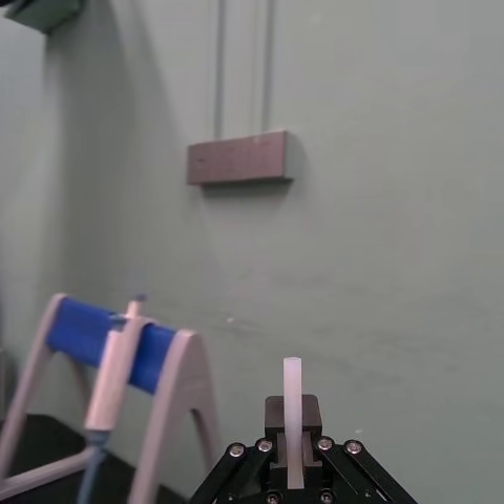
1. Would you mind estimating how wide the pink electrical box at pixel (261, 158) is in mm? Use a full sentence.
Width-wise, the pink electrical box at pixel (261, 158) comes in at 85 mm.
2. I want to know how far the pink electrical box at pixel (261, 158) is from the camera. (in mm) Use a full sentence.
From where the picture was taken, the pink electrical box at pixel (261, 158) is about 777 mm away.
